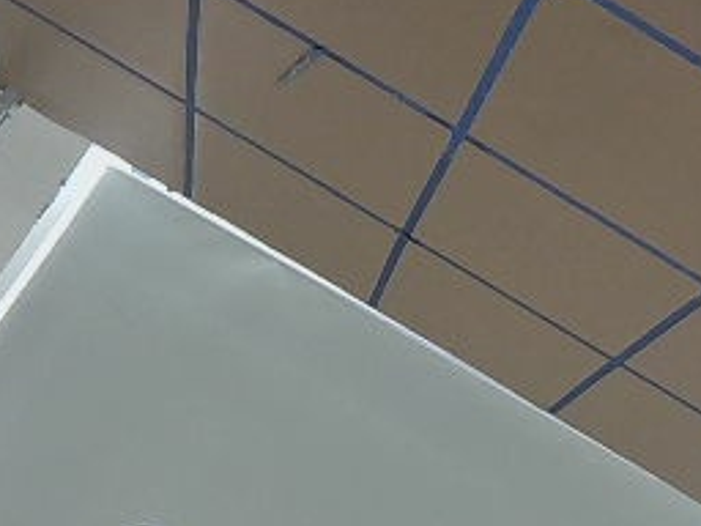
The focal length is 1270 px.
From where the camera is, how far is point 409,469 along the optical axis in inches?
98.30

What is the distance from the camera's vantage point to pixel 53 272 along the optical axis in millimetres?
2567

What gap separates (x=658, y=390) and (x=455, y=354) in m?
0.281

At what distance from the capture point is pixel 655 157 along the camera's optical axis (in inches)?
35.12

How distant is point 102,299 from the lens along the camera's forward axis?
2.559 metres

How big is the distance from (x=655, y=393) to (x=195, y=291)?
147.3cm

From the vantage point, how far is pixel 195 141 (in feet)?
4.267

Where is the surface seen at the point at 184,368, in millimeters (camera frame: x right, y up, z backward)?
(-326, -209, -2529)

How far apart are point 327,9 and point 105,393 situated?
167.2 cm

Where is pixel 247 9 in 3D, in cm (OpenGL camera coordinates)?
(-7.9, 19.5, -101.9)

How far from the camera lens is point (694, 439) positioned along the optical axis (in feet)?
4.240

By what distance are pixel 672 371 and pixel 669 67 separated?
1.475 feet

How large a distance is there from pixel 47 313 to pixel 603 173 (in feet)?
5.856

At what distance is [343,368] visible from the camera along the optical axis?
8.365 ft

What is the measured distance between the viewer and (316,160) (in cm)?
119.1

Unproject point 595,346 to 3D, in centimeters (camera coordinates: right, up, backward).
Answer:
(23.8, -8.1, -122.3)

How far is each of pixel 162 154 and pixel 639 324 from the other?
1.791 feet

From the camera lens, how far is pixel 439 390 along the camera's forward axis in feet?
8.367
